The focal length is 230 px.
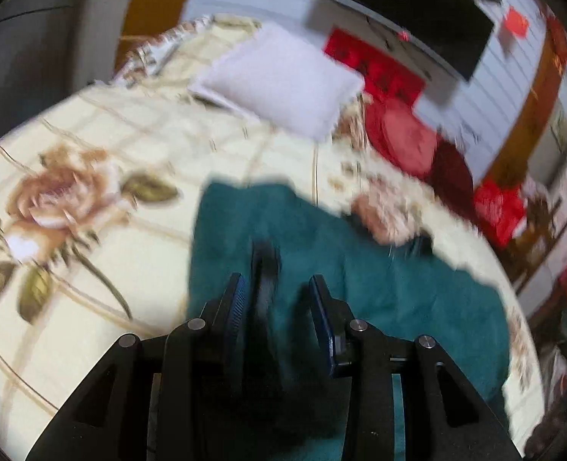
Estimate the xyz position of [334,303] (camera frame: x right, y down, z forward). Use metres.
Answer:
(0.021, 0.030, 0.093)

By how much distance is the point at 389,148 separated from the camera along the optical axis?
2.840 ft

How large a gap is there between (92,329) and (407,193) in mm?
696

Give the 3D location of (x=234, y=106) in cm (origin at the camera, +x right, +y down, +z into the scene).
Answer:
(-12.2, -31.4, 52.5)

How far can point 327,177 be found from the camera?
1.430 ft

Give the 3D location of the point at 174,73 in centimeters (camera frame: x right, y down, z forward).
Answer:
(-32.3, -47.0, 53.3)

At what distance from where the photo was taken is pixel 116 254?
0.168 metres

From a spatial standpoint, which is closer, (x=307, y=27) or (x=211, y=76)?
(x=211, y=76)

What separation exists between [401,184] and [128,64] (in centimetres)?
91.5

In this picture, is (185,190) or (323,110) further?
(323,110)

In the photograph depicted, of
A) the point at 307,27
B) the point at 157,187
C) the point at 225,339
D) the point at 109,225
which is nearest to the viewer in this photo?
the point at 225,339

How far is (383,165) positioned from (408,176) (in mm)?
168

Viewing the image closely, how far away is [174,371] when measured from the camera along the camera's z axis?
2.06 inches

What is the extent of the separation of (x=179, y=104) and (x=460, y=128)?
1268 millimetres

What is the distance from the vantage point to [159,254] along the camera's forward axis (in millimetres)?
189

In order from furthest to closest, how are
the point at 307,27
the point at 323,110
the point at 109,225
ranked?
the point at 307,27
the point at 323,110
the point at 109,225

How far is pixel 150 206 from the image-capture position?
22.1cm

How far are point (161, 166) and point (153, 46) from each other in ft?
1.921

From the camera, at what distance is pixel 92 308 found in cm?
12.7

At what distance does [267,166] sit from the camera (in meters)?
0.374

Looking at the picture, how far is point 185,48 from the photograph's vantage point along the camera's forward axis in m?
0.523

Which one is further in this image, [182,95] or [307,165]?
[182,95]

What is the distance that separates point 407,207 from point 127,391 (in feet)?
1.914
